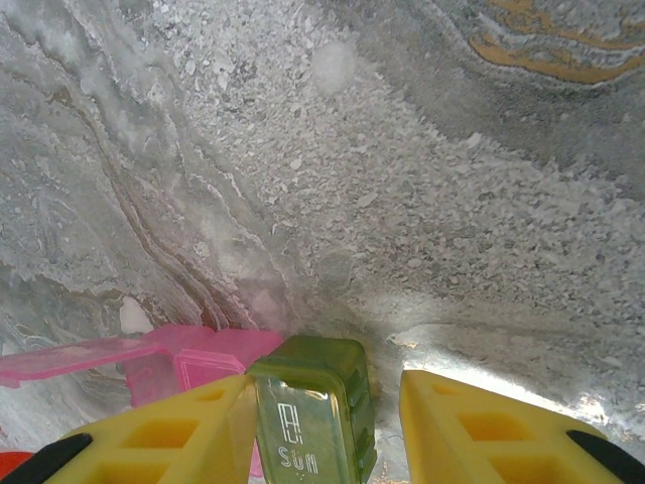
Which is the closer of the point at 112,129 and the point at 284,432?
the point at 284,432

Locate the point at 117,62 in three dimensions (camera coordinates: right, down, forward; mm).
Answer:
(-70, -61, 132)

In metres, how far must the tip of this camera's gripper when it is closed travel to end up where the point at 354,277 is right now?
0.032

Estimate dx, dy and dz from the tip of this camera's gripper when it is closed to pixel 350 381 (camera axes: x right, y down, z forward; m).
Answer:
(0.006, -0.001, 0.005)

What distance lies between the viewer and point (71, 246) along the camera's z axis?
0.170m

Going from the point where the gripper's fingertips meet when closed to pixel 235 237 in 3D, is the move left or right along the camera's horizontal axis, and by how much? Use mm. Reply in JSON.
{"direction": "left", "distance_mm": 30}

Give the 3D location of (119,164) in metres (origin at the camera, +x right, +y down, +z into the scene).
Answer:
(-0.075, -0.029, 0.144)

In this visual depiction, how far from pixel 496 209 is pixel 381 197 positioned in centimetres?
2.8

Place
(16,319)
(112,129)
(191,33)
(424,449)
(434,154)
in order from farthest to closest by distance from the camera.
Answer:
(16,319) > (112,129) > (191,33) > (434,154) > (424,449)

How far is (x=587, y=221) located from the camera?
0.083 meters

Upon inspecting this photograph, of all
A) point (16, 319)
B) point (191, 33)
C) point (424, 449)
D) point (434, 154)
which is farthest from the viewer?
point (16, 319)

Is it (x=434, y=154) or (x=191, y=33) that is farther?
(x=191, y=33)

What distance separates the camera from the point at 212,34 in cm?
11.3

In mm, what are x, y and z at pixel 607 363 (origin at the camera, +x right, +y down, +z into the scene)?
(64, 27, 88)

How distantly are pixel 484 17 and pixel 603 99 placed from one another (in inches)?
1.15

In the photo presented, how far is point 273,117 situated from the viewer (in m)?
0.110

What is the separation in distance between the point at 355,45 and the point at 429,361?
8.4 centimetres

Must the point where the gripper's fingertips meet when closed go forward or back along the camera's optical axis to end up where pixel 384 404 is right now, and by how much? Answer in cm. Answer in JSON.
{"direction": "forward", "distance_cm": 2.4}

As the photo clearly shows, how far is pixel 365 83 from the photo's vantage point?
3.81 inches

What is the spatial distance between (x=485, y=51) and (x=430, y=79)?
0.48 inches

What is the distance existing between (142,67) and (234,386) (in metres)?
0.106

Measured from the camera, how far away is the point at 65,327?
0.189m

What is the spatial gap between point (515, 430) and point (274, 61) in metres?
0.102

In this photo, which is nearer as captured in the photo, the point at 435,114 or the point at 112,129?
the point at 435,114

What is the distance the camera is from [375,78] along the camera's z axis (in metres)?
0.095

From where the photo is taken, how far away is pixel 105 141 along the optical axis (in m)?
0.144

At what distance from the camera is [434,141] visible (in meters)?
0.093
